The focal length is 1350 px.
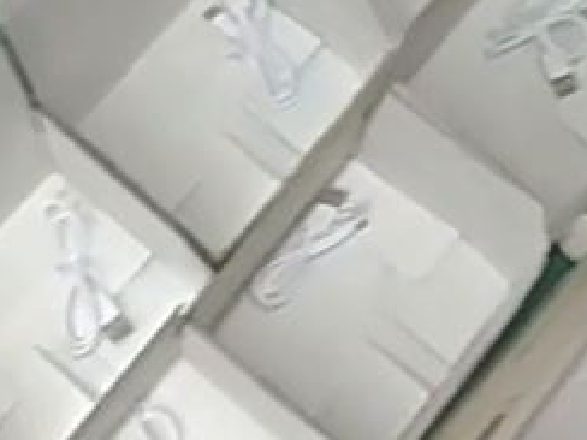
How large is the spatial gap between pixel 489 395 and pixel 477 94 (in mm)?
187

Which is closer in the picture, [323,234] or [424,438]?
[424,438]

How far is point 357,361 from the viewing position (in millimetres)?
722

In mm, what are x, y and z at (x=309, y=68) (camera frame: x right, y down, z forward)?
(9, -83, 740)

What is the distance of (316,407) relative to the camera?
28.28 inches

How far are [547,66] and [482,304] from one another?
0.137 meters

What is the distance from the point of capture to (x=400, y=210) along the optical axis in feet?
2.413

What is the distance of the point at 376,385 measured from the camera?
2.367 feet

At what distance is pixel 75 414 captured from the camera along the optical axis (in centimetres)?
69.7

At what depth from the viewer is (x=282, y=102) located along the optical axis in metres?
0.723

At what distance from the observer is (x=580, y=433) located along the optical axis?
722 millimetres

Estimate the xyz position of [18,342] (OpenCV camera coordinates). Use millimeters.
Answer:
(-142, 63, 695)

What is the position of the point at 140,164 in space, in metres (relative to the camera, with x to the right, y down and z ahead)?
(-0.082, -0.029, 0.719)

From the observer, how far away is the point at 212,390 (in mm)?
704

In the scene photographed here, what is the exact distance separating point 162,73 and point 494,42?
18.6cm

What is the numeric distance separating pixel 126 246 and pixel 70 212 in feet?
0.113

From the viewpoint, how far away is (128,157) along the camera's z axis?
721mm

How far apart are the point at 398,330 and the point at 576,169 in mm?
140

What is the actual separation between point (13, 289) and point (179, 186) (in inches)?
3.99

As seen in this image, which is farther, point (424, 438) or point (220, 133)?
point (220, 133)

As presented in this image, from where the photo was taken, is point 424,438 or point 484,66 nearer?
point 424,438
